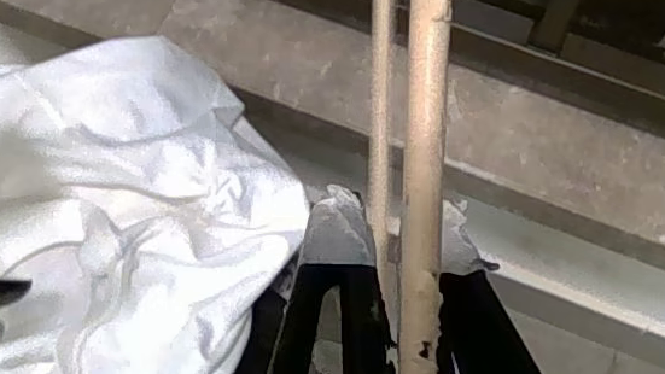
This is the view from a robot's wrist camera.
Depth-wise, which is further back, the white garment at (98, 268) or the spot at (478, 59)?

spot at (478, 59)

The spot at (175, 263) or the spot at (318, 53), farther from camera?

spot at (318, 53)

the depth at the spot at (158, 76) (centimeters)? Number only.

53.7

